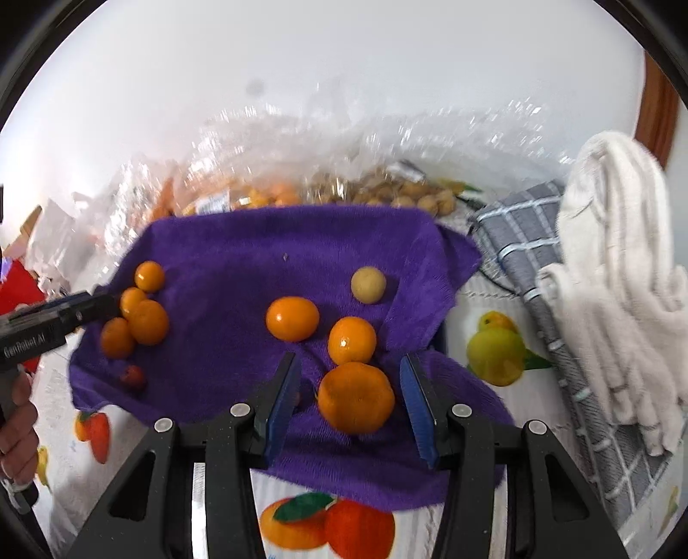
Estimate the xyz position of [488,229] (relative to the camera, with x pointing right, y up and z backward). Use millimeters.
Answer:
(121, 55, -204)

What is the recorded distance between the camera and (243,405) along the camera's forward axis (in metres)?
0.08

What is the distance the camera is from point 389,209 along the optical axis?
221 mm

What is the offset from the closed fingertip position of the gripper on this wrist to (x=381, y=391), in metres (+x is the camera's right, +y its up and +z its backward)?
(0.016, -0.015, -0.001)

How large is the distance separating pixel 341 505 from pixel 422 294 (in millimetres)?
147

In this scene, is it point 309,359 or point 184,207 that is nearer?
point 309,359

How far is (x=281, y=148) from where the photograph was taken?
0.846 ft

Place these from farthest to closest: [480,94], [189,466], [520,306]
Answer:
[480,94] > [520,306] > [189,466]

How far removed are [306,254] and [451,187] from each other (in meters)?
0.19

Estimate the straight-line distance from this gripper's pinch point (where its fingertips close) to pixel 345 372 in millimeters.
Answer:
11

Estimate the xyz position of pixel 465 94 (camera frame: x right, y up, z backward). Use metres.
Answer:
(0.140, 0.239, -0.230)

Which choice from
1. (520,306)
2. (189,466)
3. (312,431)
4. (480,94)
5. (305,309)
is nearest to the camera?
(189,466)

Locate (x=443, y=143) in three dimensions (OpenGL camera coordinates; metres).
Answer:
(0.079, 0.125, -0.187)

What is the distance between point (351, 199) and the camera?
25.6cm

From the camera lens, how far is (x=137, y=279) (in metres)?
0.21

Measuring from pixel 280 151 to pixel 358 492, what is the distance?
0.32 metres

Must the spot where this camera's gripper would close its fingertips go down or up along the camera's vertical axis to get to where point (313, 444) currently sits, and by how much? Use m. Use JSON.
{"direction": "down", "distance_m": 0.055}

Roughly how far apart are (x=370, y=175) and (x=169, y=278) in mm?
239

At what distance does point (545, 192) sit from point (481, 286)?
132mm

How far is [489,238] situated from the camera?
0.21 meters

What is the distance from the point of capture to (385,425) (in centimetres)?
14.1

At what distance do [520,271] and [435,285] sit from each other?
0.258ft

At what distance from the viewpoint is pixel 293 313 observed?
172 mm

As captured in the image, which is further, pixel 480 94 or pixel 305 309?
pixel 480 94

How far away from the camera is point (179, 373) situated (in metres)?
0.17

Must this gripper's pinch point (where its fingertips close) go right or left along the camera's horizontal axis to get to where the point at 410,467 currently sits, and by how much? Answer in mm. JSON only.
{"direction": "right", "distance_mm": 29}
